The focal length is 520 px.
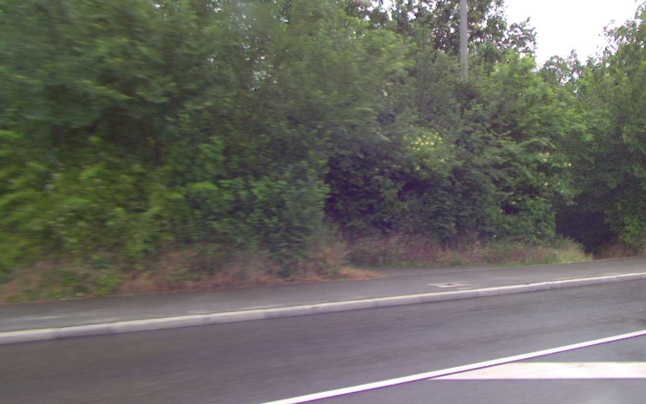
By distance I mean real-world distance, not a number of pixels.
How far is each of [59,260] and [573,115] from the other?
15901 mm

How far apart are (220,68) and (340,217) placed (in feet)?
22.6

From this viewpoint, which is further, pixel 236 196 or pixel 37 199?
pixel 236 196

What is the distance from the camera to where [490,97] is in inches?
621

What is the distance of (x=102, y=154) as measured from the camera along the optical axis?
30.8ft

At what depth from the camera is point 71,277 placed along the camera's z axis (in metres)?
9.15

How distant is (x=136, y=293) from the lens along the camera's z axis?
370 inches

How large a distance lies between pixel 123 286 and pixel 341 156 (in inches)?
247

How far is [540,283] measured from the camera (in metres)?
9.75

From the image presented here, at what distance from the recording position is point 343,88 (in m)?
11.3

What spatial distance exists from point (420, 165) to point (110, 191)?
320 inches

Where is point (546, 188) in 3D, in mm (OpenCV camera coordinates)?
(6978, -392, 15432)

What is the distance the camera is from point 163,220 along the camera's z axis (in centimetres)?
1000

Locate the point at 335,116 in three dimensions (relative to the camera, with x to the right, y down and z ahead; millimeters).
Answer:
(281, -1702, 10772)

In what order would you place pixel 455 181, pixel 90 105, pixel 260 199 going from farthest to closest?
pixel 455 181 > pixel 260 199 > pixel 90 105

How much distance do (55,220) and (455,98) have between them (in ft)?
38.0

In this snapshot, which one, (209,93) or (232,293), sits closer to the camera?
(209,93)

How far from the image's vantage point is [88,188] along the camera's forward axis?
9.45m

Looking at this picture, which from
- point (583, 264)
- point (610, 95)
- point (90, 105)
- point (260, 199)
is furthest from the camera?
point (610, 95)

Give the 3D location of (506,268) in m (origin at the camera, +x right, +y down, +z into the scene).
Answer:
(4.18, 1.47, 11.40)

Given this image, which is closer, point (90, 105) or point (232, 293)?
point (90, 105)

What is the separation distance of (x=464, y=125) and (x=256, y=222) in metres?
7.16

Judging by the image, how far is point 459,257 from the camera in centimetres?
1385
